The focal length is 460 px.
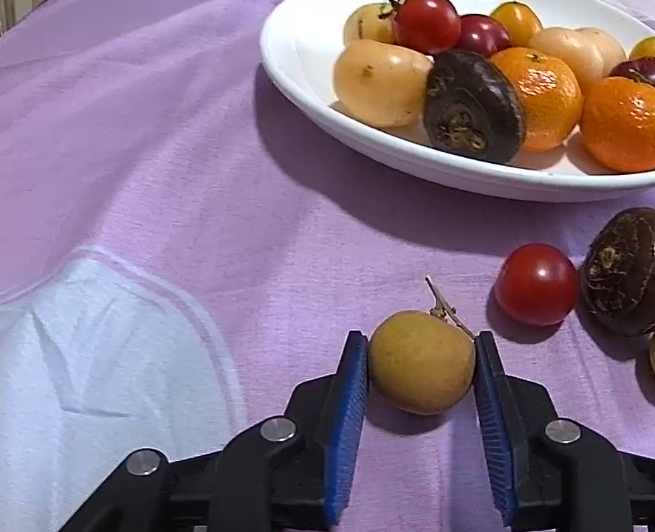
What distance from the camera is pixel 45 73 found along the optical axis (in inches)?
10.47

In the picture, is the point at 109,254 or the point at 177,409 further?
the point at 109,254

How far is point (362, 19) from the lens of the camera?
0.652ft

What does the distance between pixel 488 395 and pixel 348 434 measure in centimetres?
3.1

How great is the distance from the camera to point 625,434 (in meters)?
0.110

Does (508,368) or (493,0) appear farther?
(493,0)

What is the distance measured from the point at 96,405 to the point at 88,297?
0.041m

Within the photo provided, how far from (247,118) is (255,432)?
0.170 meters

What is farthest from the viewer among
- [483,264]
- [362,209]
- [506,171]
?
[362,209]

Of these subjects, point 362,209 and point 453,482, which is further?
point 362,209

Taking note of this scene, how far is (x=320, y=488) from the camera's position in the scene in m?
0.072

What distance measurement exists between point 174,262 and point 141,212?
3.2 centimetres

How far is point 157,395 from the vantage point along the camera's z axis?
0.438 feet

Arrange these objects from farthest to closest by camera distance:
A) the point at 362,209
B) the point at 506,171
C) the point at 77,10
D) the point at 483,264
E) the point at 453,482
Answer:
1. the point at 77,10
2. the point at 362,209
3. the point at 483,264
4. the point at 506,171
5. the point at 453,482

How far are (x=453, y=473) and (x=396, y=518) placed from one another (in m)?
0.020

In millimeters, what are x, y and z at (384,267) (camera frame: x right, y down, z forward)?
(20, 1, 158)

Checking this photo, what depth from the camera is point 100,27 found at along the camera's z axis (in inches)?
13.36

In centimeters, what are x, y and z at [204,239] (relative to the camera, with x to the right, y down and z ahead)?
(-4.8, -1.0, 17.2)

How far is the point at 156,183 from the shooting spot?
190mm

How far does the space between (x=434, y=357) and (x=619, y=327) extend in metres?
0.065

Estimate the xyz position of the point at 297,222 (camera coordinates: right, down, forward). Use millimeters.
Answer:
(-12, -16, 174)

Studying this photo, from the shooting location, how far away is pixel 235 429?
0.414 ft

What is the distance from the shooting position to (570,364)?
0.128 meters
